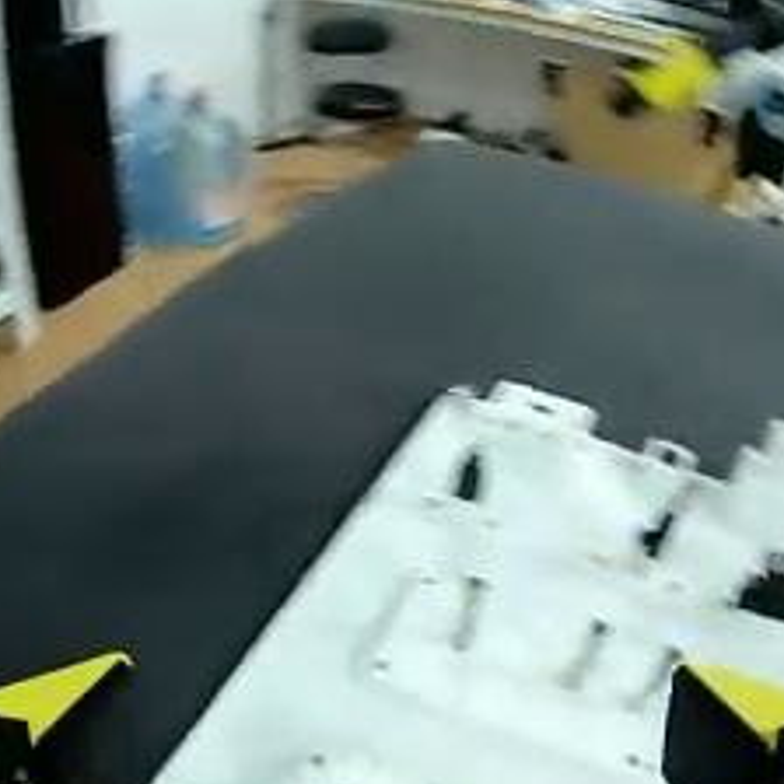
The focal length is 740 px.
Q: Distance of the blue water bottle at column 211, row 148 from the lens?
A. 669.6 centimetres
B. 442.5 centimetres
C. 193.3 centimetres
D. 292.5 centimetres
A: C
